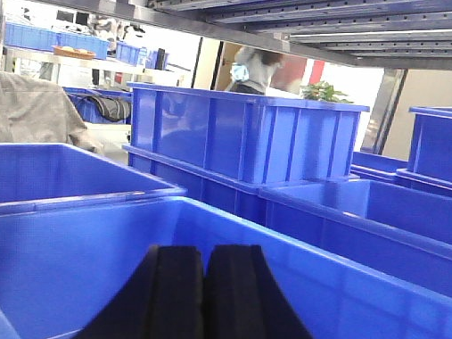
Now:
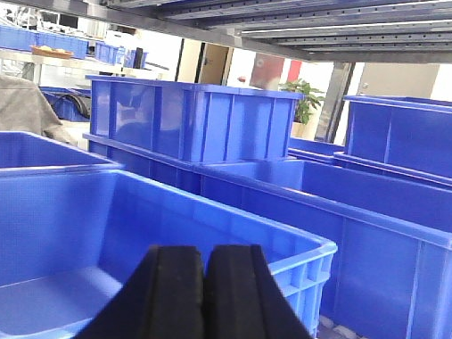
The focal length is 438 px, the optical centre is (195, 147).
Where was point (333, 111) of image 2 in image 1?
[383, 121]
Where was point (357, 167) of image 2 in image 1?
[424, 187]
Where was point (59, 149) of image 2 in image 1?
[107, 167]
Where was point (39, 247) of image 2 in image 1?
[97, 289]
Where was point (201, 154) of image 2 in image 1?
[264, 175]
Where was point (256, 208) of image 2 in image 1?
[337, 243]
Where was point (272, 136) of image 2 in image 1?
[335, 153]
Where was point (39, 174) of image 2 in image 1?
[99, 205]
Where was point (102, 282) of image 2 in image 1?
hidden
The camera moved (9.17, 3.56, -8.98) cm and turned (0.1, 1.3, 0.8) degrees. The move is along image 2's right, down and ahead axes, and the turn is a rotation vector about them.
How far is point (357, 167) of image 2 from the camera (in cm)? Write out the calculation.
Match in image 1: (424, 187)
Lens distortion: small
Corrected for the turn = (424, 187) rotated by (-0.1, -1.3, -0.8) degrees = (412, 184)
Parallax in x = 412 - 357 = 55 px
Pixels from centre = 412 - 195 = 217 px
Depth = (focal length · move right - pixels from centre · move ahead) / parallax = (438 · 9.17 - 217 · (-8.98)) / 55 = (4016.46 - (-1948.66)) / 55 = 5965.12 / 55 = 108.5 cm
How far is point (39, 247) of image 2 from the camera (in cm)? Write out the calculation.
Match in image 1: (97, 289)
Lens distortion: small
Corrected for the turn = (97, 289) rotated by (-0.1, -1.3, -0.8) degrees = (88, 292)
Parallax in x = 88 - 39 = 49 px
Pixels from centre = 88 - 195 = -107 px
Depth = (focal length · move right - pixels from centre · move ahead) / parallax = (438 · 9.17 - (-107) · (-8.98)) / 49 = (4016.46 - 960.86) / 49 = 3055.6 / 49 = 62.4 cm
